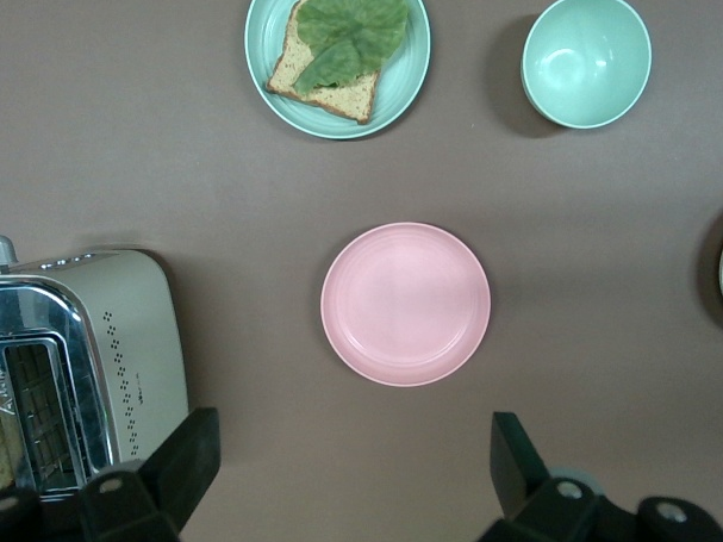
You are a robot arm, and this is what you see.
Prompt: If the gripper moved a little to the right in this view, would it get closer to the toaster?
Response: No.

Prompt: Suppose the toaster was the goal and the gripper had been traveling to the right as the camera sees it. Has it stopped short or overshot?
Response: Overshot.

